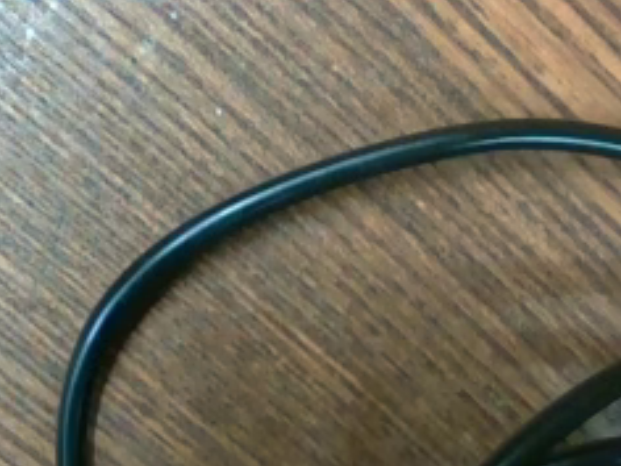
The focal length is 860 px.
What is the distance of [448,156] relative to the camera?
0.321 feet

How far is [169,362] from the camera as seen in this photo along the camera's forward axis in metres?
0.10

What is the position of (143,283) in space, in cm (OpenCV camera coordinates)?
(-1.9, 0.6, 9.4)

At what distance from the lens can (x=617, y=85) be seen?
10.4 cm

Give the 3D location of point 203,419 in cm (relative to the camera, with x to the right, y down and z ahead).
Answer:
(-1.3, 2.2, 9.8)

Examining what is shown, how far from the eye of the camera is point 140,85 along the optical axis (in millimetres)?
97

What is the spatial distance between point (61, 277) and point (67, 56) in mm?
25

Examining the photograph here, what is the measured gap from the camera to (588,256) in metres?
0.10

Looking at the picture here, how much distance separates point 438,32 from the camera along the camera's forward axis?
101mm

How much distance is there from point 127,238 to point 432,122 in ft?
0.12

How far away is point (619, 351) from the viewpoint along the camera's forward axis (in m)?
0.10

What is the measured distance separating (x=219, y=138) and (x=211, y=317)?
2.0 cm

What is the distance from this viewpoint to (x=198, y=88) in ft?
0.32

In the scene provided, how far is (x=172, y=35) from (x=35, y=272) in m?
0.03

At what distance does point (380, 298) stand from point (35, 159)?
0.139 feet

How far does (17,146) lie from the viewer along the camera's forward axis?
9.5 cm

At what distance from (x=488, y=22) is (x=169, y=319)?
0.05 m

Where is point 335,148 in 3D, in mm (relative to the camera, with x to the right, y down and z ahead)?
(3, -9, 100)
